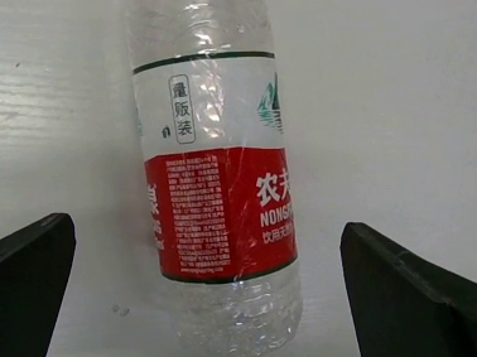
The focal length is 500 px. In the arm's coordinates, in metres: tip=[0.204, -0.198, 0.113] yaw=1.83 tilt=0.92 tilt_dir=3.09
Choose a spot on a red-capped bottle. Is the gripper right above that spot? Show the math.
Red-capped bottle: at (201, 34)
Going straight down, the gripper lands at: (158, 212)
Error right in the image ~ 0.012 m
Error up in the image ~ 0.069 m
Image right, in the arm's axes = (cos(yaw), sin(yaw)) = (cos(1.83), sin(1.83)) = (-0.256, 0.967)
Image up, in the arm's axes = (-sin(yaw), cos(yaw)) = (-0.967, -0.256)
Move = error right * image right + error up * image up = 0.012 * (-0.256, 0.967) + 0.069 * (-0.967, -0.256) = (-0.070, -0.006) m
Target = tip + move = (0.204, -0.198) + (-0.070, -0.006) = (0.134, -0.204) m
Length of the move = sqrt((-0.070)**2 + (-0.006)**2) = 0.070 m
Lined up (within 0.02 m)? 0.070 >= 0.02, so no
